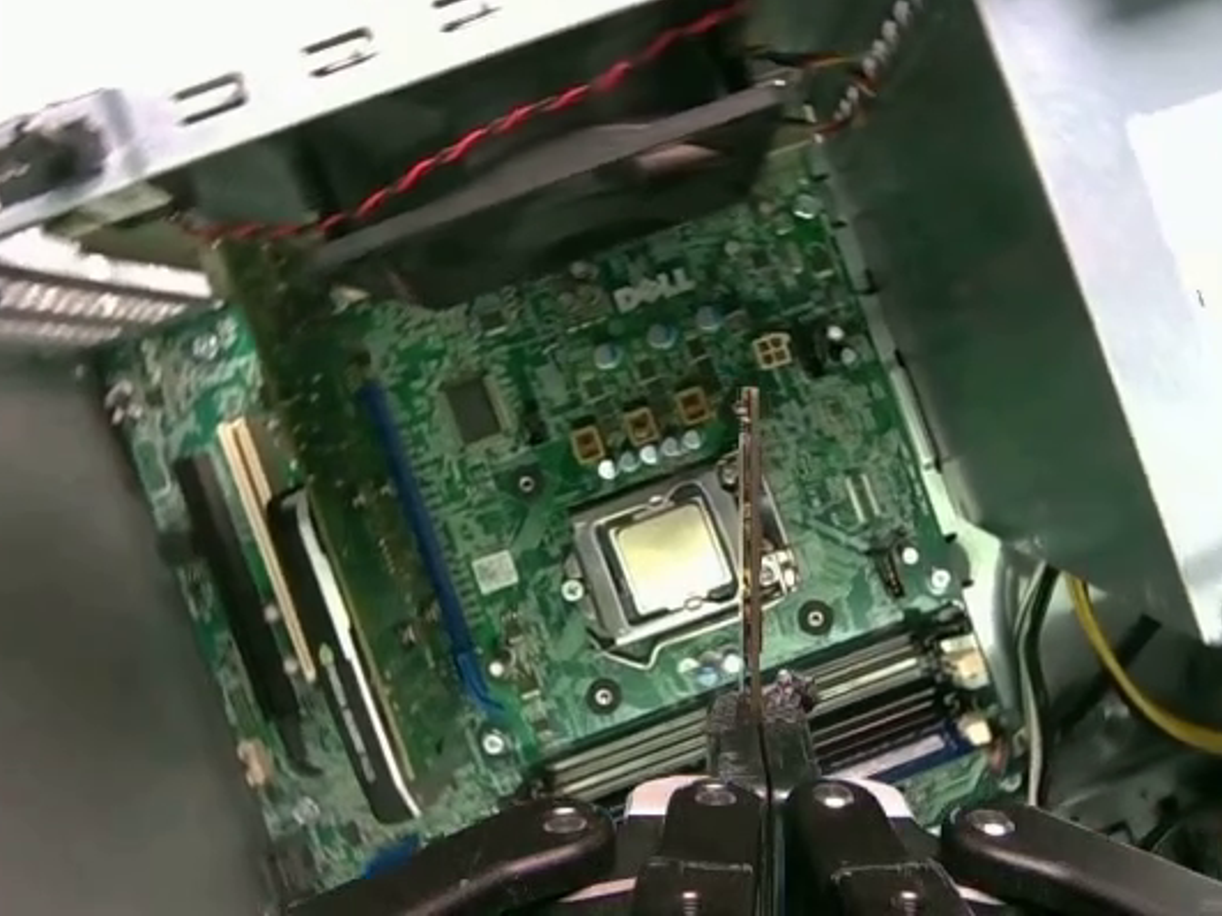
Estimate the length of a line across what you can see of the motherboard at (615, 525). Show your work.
True size ≈ 24.8 cm
Edge pixels: (185, 599), (922, 474)
Apparent size = √((922 - 185)² + (599 - 474)²) = 748 px
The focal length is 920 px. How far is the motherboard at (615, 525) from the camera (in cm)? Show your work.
Depth = focal length · true size / apparent size = 920 · 24.8 / 748 = 30.5 cm
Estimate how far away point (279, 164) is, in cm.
16.2
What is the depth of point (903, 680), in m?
0.30
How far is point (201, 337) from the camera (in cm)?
30.0
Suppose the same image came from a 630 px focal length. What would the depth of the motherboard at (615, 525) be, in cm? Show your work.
Depth = focal length · true size / apparent size = 630 · 24.8 / 748 = 20.9 cm
